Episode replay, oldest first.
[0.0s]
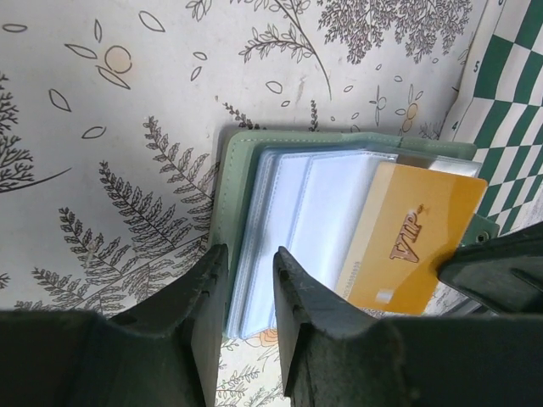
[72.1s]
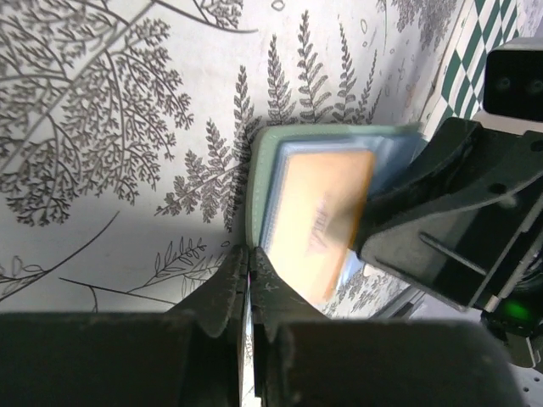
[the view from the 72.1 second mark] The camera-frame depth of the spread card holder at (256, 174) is 136 mm.
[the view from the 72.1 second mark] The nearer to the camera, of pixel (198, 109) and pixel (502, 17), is pixel (198, 109).
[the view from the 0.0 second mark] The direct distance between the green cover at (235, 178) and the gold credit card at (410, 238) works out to 99 mm.
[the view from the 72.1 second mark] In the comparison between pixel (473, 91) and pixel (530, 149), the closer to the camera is pixel (530, 149).
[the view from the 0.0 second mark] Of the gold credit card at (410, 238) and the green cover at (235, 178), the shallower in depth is the green cover.
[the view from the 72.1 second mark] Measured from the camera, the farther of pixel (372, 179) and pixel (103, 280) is pixel (372, 179).
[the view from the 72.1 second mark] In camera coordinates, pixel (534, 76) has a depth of 214 mm.
